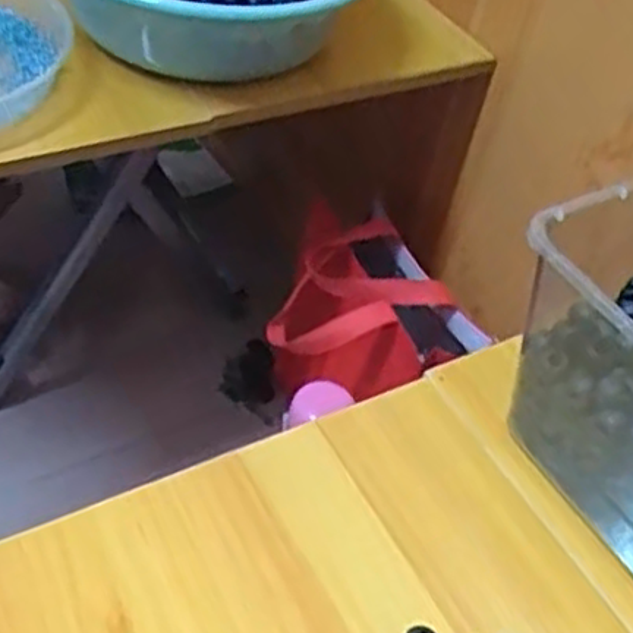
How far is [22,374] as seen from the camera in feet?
3.516

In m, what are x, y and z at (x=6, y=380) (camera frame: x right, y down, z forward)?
(-0.363, 0.073, 1.052)

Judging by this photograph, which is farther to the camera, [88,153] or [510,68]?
[510,68]

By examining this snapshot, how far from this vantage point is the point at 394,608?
0.438 meters

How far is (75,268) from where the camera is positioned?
0.957 meters

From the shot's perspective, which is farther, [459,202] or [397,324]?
[459,202]

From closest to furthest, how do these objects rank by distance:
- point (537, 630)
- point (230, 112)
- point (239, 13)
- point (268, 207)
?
point (537, 630)
point (239, 13)
point (230, 112)
point (268, 207)

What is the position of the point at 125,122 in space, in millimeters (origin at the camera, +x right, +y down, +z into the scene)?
(-148, -151, 684)

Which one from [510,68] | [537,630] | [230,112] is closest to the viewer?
[537,630]

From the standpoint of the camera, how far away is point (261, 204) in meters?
1.397

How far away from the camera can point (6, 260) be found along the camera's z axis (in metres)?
1.143

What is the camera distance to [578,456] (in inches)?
18.64

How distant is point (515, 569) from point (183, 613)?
166 millimetres

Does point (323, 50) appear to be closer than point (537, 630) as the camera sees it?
No

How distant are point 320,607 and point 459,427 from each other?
0.137m

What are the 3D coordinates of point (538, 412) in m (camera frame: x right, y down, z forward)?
(0.119, 0.050, 0.494)

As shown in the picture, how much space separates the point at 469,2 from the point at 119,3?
35.4 cm

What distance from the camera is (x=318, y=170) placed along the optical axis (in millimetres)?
1340

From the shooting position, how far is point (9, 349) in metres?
1.006

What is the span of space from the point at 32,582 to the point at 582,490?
0.920 ft

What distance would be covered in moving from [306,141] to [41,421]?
542mm

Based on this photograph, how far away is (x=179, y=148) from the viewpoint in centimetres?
128.1

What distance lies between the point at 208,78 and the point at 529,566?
1.506 feet
